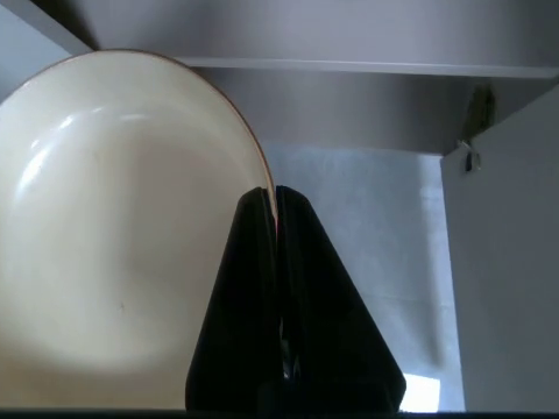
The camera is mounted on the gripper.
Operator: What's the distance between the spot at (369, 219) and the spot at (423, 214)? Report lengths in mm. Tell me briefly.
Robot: The distance is about 93mm.
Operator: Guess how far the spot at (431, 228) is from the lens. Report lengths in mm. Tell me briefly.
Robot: About 704mm from the camera.
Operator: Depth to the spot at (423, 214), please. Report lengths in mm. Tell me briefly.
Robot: Somewhere near 708mm.
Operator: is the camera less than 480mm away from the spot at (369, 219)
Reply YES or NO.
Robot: NO
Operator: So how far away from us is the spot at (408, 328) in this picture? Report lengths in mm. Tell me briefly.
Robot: The camera is 696mm from the spot at (408, 328).
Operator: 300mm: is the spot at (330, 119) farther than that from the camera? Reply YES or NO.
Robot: YES
